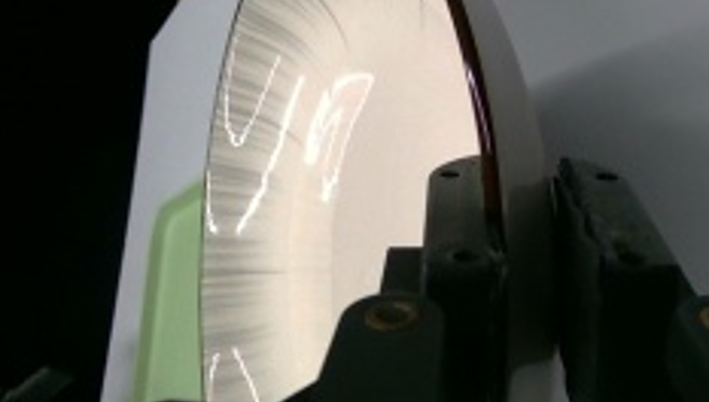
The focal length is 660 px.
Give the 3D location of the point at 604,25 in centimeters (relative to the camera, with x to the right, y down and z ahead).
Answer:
(6.7, -4.7, 16.9)

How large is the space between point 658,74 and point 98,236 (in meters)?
1.133

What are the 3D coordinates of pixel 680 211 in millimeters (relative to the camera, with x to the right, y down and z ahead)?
(75, 3, 143)

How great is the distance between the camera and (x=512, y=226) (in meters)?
0.081

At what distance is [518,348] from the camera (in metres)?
0.078

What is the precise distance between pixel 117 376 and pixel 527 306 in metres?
0.686

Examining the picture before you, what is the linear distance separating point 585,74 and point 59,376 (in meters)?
0.579

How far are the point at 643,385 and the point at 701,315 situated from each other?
1.2 cm

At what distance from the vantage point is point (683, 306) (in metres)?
0.063

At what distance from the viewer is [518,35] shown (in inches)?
7.92

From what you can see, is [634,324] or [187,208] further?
[187,208]

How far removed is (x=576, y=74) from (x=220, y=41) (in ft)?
1.300

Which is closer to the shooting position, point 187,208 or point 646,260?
point 646,260

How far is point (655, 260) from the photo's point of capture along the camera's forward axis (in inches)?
2.64

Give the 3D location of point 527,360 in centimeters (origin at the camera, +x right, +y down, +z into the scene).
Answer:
(2.1, 1.9, 7.9)

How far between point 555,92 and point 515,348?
0.123 metres

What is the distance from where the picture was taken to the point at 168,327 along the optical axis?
1.837 ft

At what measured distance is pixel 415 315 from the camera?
6.8cm

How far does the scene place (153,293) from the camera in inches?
23.27

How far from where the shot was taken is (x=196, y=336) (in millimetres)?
484
